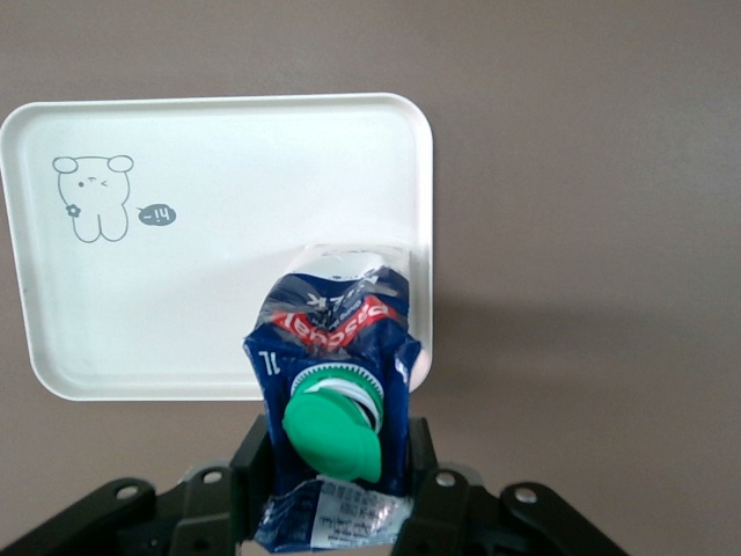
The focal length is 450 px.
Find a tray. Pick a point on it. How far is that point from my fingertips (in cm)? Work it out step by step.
Where the fingertips would meet: pixel (343, 443), depth ≈ 16.4 cm
Tray: pixel (142, 292), depth ≈ 34.1 cm
Forward = object depth − fingertip depth = 34.1 − 16.4 = 17.7 cm
Right of the fingertips ≈ -16.6 cm
Down from the fingertips ≈ -5.0 cm
Straight-line distance = √(forward² + right² + down²) = √(17.7² + (-16.6)² + (-5.0)²) = 24.8 cm
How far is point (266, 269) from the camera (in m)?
0.34
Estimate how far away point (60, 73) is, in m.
0.32
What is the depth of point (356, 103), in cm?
31.7
